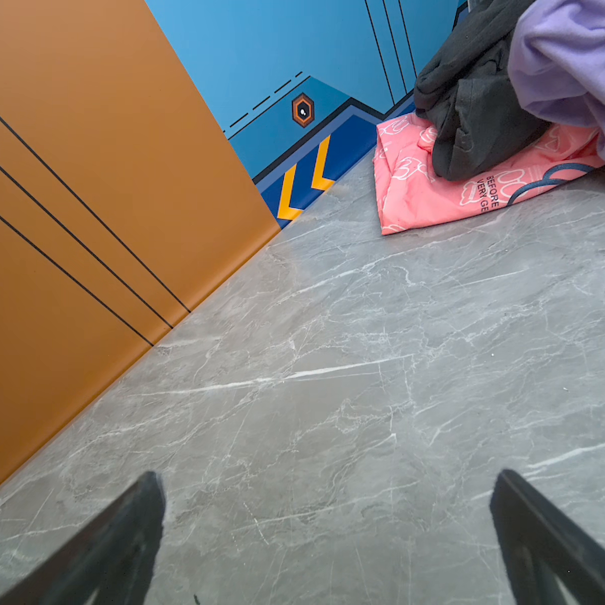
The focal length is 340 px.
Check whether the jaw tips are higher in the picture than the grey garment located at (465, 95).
No.
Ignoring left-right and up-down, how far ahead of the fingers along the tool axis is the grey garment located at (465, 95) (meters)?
0.341 m ahead.
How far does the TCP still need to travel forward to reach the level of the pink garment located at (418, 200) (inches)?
13.5 in ahead.
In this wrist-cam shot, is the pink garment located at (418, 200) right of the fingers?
yes
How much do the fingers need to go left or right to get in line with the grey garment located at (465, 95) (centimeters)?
Best guess: 14.5 cm to the right.
